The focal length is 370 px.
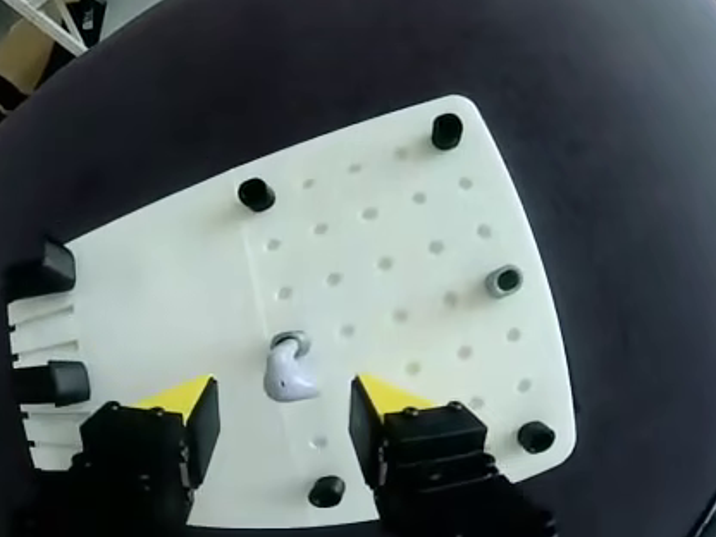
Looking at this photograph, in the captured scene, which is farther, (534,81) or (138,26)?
(138,26)

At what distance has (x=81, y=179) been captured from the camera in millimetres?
170

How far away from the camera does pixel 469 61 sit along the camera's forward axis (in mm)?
151

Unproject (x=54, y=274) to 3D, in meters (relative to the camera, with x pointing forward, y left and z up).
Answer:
(0.136, 0.151, -0.005)

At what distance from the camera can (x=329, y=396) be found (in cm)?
13.1

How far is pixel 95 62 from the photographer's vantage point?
7.46 inches

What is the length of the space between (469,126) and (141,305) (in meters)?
0.166

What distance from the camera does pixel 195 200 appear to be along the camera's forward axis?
0.151 m

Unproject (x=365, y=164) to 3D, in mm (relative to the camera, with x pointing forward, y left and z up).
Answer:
(144, -4, 42)

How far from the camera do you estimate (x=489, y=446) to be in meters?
0.122

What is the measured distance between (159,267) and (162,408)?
87 millimetres

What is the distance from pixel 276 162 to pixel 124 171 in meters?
0.094

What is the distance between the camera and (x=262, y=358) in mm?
137

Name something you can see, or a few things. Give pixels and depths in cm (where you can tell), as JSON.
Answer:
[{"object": "white board", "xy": [401, 243], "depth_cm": 13.7}, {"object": "earbud", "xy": [290, 365]}]

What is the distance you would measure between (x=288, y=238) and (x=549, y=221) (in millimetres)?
109

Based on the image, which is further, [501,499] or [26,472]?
[26,472]

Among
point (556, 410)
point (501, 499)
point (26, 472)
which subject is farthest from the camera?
point (26, 472)

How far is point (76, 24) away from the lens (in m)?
0.941
